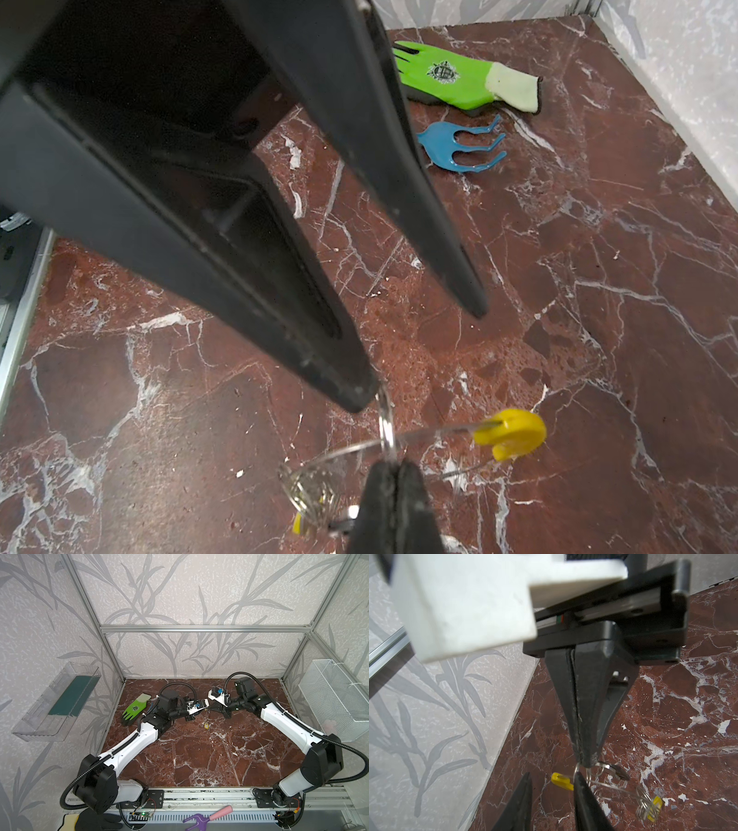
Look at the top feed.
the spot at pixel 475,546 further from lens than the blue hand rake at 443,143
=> nope
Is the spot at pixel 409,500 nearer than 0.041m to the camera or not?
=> nope
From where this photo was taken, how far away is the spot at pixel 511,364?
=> 35.2cm
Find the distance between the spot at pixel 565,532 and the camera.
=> 29.7cm
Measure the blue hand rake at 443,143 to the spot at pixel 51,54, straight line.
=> 43.5cm
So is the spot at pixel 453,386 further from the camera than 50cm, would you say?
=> nope
